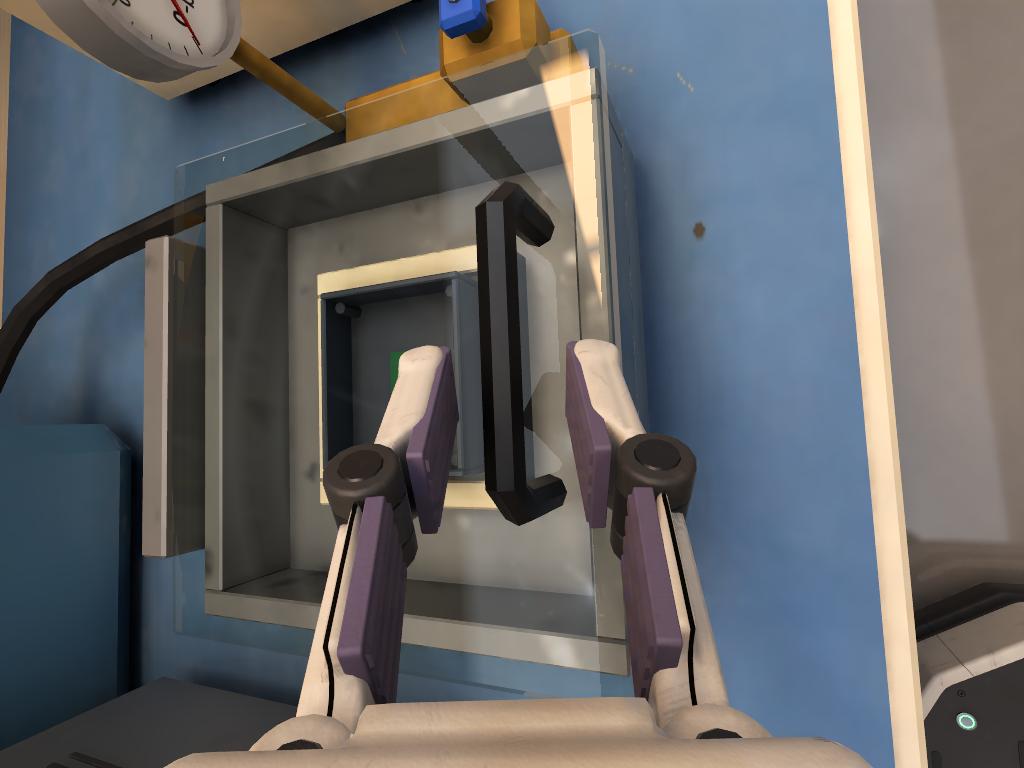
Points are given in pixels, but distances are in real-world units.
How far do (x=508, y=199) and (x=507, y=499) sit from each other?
8.3cm

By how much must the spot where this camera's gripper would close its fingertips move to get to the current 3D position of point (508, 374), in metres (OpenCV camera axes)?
(-0.001, -0.010, 0.006)

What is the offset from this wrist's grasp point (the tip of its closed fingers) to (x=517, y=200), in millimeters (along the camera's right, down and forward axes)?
(2, -60, 16)

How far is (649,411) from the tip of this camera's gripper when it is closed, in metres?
0.138

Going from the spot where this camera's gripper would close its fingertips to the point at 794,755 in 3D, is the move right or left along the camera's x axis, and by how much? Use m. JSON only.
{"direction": "right", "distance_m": 0.026}

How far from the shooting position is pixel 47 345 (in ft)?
1.508

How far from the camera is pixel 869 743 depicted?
0.708ft

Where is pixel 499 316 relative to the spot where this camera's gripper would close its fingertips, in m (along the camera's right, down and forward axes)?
(-0.003, -0.025, 0.007)

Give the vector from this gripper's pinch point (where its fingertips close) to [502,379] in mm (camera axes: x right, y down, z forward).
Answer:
(-2, -8, 6)

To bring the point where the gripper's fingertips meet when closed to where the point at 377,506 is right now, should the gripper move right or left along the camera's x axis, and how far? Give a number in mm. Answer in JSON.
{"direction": "left", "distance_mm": 24}

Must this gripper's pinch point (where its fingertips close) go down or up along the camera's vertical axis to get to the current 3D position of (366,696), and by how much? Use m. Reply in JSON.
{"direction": "down", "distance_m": 0.037}

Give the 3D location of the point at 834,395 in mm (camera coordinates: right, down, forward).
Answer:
(138, 5, 227)

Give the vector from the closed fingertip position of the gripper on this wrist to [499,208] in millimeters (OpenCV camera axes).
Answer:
(-3, -55, 9)

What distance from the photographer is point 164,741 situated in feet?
0.911

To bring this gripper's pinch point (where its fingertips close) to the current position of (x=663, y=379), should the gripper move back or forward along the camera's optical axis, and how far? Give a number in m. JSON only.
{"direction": "forward", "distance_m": 0.119}

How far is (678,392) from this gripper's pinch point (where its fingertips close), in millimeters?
141

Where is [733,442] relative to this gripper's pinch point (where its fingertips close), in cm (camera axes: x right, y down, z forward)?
(10.1, 1.9, 10.5)

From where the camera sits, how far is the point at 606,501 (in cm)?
11.3
